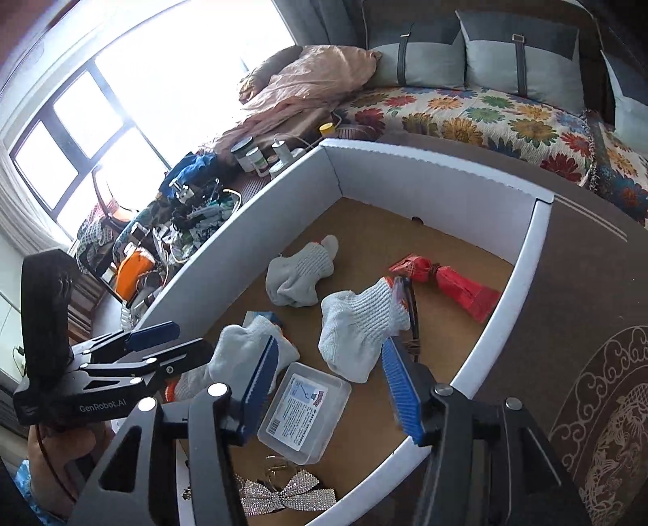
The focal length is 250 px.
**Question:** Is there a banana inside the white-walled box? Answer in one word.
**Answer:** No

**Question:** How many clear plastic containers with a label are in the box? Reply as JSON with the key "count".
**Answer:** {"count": 1}

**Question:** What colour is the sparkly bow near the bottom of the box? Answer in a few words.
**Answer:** Silver

**Question:** I need to know: is pixel 216,320 nearer the camera than pixel 393,270 is? Answer yes or no.
**Answer:** no

